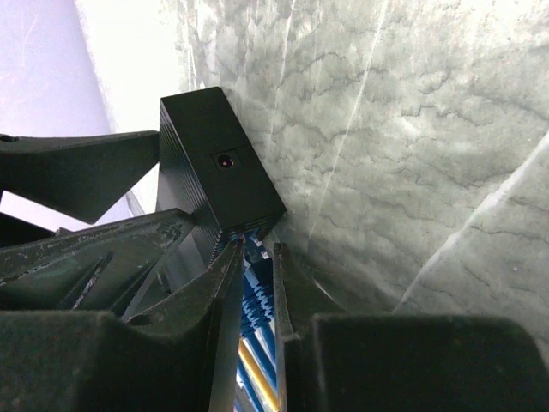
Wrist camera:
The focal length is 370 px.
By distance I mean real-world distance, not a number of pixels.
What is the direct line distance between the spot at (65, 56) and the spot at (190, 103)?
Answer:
around 0.56 m
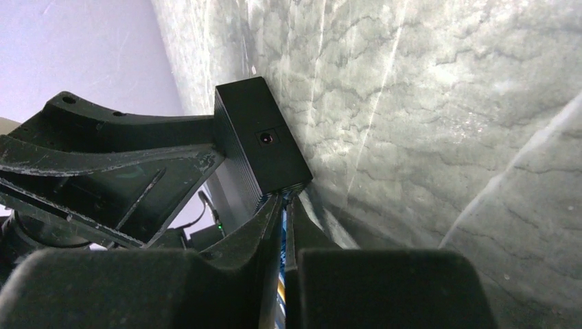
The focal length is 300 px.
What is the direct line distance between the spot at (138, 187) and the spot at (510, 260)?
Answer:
around 0.19 m
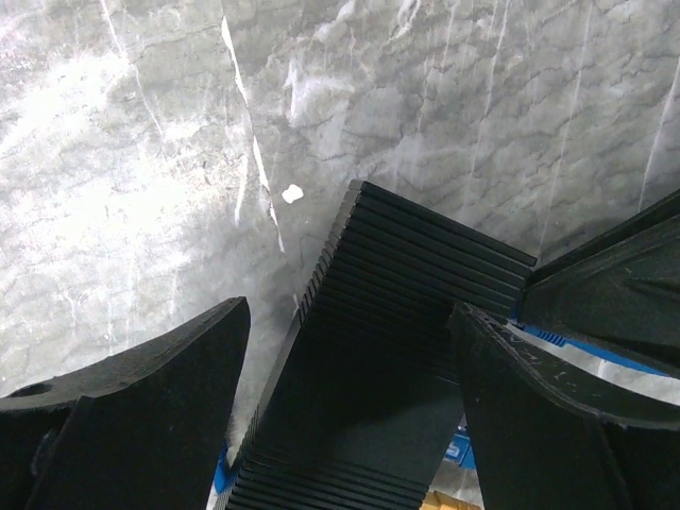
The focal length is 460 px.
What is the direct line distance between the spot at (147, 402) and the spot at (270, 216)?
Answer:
around 0.09 m
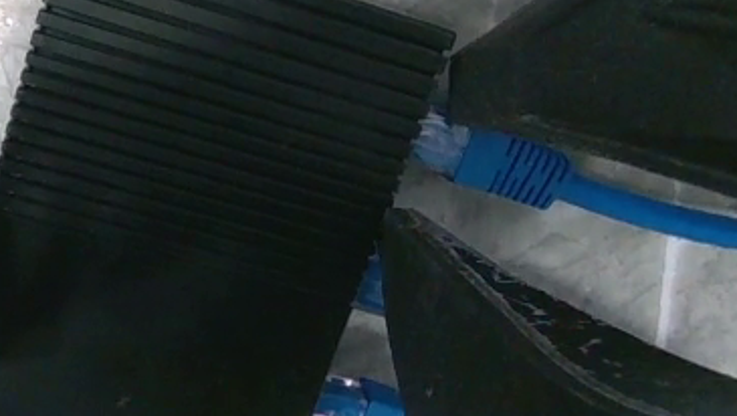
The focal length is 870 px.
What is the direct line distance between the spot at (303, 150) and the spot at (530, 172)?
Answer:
around 0.05 m
